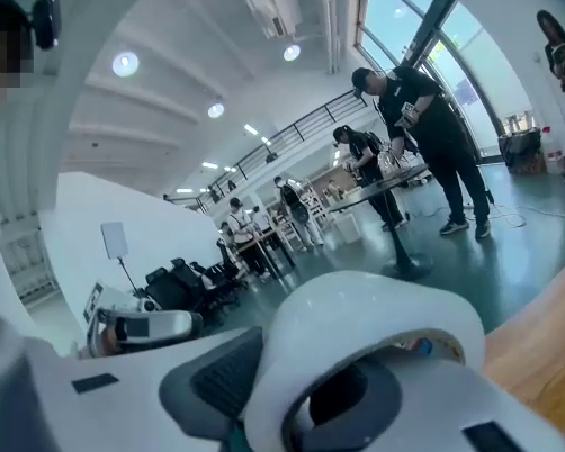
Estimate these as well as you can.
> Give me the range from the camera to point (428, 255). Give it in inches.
43.9 in.
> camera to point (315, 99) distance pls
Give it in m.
4.054 m.
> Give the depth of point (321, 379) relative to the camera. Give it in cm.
5.4 cm.
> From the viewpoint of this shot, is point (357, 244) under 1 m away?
No.
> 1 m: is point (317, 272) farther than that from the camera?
Yes.
